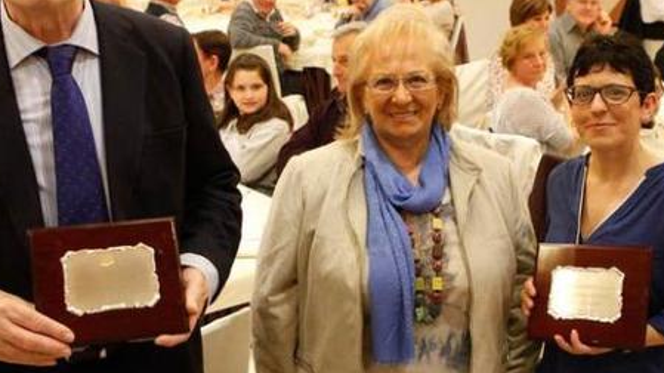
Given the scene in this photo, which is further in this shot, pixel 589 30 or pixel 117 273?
pixel 589 30

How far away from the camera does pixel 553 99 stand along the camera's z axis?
15.8 ft

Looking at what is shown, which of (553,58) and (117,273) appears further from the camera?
(553,58)

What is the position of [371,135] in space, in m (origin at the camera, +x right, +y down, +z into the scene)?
(0.09, -0.11, 1.96)

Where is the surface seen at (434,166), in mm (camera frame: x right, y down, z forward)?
(220, -43, 1934)

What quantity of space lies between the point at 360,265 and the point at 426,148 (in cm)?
31

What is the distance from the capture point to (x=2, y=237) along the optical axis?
5.00 feet

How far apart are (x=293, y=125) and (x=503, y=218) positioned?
2.28 metres

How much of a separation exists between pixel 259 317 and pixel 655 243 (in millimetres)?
861

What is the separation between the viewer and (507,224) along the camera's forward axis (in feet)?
6.40

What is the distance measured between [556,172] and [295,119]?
8.84 ft

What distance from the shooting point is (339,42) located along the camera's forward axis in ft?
13.8

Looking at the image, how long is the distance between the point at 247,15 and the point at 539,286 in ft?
16.5

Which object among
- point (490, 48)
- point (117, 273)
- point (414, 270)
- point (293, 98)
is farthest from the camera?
point (490, 48)

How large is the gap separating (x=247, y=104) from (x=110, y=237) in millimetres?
2474

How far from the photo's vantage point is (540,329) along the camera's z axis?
72.3 inches

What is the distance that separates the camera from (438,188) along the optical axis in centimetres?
190

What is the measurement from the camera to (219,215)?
5.62 ft

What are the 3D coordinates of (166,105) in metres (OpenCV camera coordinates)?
(-0.29, -0.14, 1.61)

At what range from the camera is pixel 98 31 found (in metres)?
1.57

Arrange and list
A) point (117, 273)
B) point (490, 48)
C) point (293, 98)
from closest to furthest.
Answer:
1. point (117, 273)
2. point (293, 98)
3. point (490, 48)

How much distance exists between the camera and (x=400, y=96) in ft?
6.16

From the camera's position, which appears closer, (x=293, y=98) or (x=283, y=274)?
(x=283, y=274)
